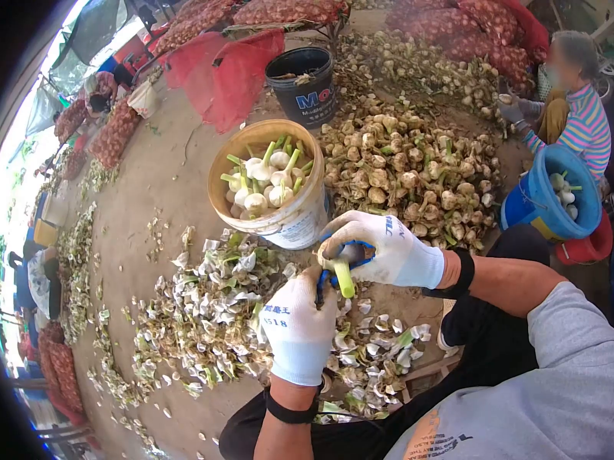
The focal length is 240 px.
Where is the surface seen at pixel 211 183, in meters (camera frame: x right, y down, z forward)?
(-0.274, -0.130, 0.626)

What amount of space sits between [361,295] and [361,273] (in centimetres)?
54.7

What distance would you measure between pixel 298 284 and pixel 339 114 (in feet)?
3.42

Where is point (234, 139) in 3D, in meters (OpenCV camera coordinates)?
(-0.227, -0.273, 0.662)

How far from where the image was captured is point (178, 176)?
1.22 meters

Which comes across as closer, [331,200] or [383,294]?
[383,294]

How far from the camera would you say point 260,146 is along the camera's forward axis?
0.73m

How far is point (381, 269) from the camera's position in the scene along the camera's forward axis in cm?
27.0

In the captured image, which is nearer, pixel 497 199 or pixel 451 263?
pixel 451 263

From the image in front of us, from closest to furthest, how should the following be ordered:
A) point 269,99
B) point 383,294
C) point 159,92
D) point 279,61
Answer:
point 383,294 → point 279,61 → point 269,99 → point 159,92

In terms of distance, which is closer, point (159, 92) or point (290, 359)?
point (290, 359)

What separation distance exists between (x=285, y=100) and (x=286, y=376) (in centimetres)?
105.2

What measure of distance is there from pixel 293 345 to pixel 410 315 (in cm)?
64.0

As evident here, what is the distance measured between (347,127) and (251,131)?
16.94 inches

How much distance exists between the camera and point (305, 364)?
0.24 m

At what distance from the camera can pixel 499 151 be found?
0.89 m

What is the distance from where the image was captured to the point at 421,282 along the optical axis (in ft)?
0.89

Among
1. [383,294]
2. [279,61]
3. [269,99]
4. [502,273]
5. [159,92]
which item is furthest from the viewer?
[159,92]

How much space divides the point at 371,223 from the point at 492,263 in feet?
0.60

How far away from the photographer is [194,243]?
104.4 cm

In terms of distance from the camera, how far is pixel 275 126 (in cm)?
65.7

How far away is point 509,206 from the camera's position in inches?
26.43

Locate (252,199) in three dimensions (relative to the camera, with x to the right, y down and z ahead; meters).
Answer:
(-0.129, -0.071, 0.548)
